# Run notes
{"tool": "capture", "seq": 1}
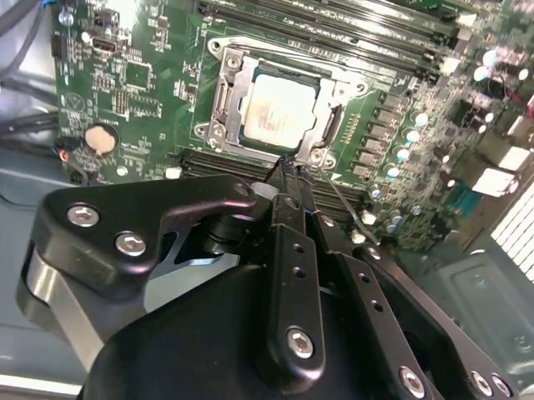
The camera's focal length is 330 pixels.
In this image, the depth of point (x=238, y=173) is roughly 9.6 in.
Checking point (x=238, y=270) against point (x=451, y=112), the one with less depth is point (x=238, y=270).
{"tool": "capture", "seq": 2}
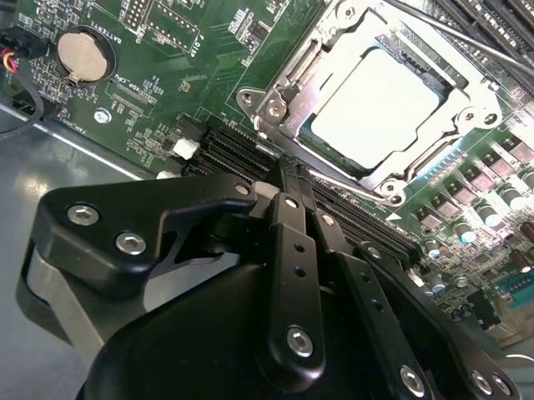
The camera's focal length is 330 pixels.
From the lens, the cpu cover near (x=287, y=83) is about 5.4 in away.
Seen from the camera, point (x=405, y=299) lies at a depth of 4.0 in.
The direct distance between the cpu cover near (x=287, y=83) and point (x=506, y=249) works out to 6.4 in.
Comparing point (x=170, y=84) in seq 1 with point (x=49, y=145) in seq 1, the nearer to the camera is point (x=170, y=84) in seq 1.
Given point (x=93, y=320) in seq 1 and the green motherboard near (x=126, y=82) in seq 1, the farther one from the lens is the green motherboard near (x=126, y=82) in seq 1.
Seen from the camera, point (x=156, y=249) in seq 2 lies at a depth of 2.9 in.
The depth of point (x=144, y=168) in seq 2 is 6.8 in.
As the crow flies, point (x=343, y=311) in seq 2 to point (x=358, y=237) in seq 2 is 4.3 in.
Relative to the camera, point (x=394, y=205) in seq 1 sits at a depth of 10.3 in.
